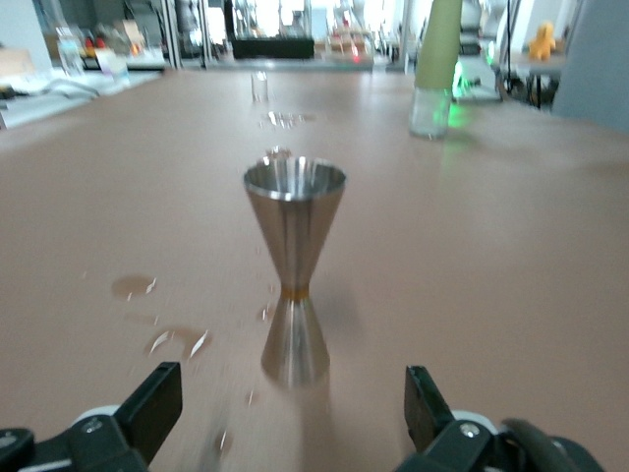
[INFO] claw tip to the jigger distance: 5 cm.
